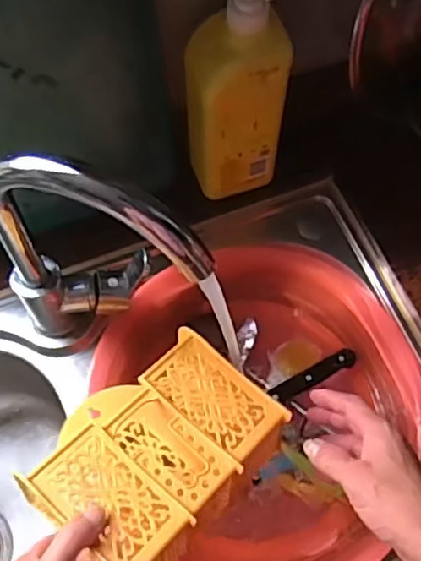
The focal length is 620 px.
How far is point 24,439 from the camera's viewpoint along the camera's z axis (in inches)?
31.77

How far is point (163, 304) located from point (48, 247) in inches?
6.02

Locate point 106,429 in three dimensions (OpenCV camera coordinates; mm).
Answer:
(-82, 118, 496)

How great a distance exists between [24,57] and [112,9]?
0.085m

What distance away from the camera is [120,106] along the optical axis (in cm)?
59.0

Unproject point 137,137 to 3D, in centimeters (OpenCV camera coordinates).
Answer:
(-7.4, -14.6, 62.6)

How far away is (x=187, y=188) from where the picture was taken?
698 millimetres

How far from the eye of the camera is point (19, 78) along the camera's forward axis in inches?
20.92

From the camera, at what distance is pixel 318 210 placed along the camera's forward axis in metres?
0.712

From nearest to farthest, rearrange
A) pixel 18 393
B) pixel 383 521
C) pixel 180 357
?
pixel 383 521 < pixel 180 357 < pixel 18 393

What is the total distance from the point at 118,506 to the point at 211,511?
194mm

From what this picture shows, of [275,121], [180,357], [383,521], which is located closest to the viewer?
[383,521]

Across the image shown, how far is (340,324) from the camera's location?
0.699 m

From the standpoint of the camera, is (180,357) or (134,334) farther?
(134,334)

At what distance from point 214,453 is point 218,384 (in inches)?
2.38

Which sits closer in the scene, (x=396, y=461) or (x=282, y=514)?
(x=396, y=461)

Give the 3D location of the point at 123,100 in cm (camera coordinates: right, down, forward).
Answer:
(-8.2, -17.2, 58.5)

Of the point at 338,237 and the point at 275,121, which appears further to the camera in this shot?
the point at 338,237

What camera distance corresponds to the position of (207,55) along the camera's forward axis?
53.2cm

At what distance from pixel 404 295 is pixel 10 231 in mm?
408

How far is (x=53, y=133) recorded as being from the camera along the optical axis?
589 millimetres

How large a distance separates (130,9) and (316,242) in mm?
327

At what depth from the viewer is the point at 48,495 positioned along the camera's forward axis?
468 mm
